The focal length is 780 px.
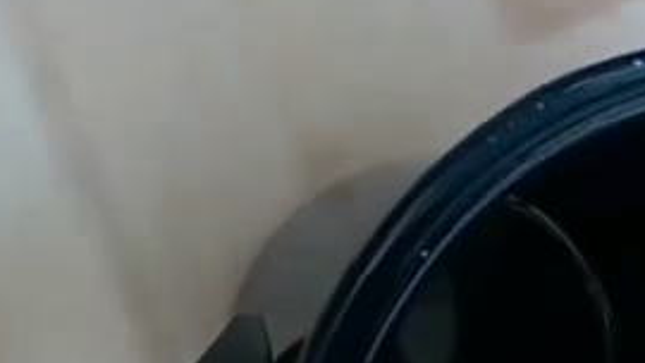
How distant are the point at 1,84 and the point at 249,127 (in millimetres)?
51

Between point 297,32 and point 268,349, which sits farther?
point 297,32

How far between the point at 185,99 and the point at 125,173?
0.02m

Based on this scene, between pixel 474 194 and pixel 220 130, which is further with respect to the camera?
pixel 220 130

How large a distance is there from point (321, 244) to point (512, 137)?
0.09 meters

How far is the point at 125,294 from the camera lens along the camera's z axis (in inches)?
6.07

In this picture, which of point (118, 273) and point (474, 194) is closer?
point (474, 194)

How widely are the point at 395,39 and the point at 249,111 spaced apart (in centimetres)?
3.5

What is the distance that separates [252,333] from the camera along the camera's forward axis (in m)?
0.10

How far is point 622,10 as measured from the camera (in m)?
0.18

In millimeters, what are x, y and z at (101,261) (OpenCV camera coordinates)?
(-45, 16, 153)

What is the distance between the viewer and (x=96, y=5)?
15.4cm

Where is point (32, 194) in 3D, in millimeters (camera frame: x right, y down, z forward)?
(-59, 3, 150)

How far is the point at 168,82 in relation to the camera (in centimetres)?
15.7

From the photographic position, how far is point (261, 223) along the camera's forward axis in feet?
0.53

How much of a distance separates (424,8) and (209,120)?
52 mm

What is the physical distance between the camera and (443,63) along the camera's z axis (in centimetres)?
17.3

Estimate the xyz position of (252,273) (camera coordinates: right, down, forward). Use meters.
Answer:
(-0.015, 0.019, 0.161)

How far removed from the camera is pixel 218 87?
16.0 centimetres

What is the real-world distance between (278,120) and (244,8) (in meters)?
0.02

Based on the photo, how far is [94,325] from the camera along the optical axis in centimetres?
15.2
